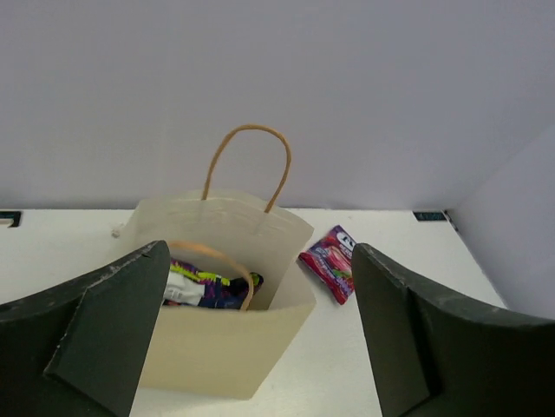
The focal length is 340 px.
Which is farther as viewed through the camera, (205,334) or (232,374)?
(232,374)

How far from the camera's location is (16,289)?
49.9 centimetres

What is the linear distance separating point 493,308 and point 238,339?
290mm

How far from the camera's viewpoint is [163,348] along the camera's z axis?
357 millimetres

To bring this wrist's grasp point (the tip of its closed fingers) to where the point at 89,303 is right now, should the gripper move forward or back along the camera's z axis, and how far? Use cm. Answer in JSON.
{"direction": "back", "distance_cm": 6.1}

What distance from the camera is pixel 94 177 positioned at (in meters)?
0.581

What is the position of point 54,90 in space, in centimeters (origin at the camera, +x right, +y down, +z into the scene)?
(-28.5, -15.9, 44.3)

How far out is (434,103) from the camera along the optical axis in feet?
2.052

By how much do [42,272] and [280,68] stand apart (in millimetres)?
481

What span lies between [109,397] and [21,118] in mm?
503

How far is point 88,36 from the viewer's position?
1.321 feet

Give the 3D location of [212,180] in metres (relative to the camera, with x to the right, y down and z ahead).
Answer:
(-0.112, -0.061, 0.658)

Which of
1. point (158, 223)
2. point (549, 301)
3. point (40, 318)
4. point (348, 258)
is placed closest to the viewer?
point (40, 318)

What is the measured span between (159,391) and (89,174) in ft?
1.190

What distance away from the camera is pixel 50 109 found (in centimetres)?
46.2

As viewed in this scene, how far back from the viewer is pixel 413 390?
84mm

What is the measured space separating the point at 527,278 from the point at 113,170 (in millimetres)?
931

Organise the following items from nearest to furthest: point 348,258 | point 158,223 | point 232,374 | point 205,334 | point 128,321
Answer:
point 128,321 → point 205,334 → point 158,223 → point 232,374 → point 348,258

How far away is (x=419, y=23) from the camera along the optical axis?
494 millimetres

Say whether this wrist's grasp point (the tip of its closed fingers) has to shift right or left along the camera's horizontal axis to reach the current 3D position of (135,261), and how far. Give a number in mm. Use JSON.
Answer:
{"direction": "left", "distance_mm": 42}

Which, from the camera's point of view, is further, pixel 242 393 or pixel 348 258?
pixel 348 258

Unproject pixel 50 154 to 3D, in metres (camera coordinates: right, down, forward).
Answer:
(-0.340, -0.089, 0.520)

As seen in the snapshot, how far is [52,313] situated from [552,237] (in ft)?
3.133

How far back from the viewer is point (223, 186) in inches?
26.70

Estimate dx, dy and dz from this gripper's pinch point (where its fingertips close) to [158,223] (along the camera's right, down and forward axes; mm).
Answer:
(-123, -3, 237)

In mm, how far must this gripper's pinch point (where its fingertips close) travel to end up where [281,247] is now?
273
